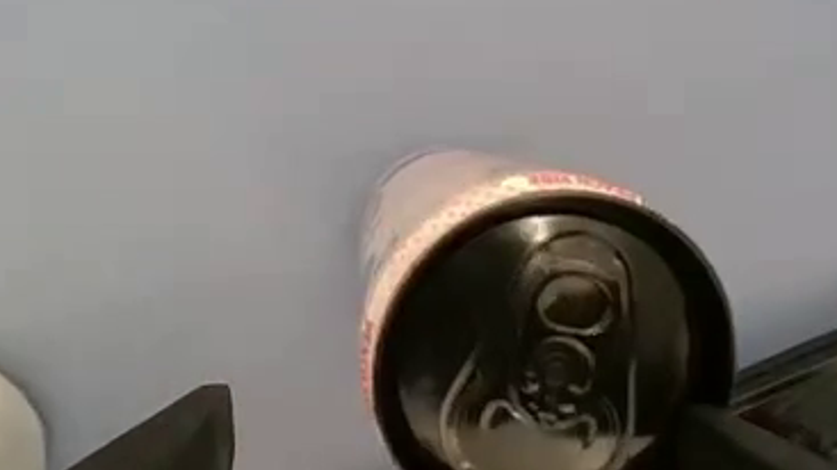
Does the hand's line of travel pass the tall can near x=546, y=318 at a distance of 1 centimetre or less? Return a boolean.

false

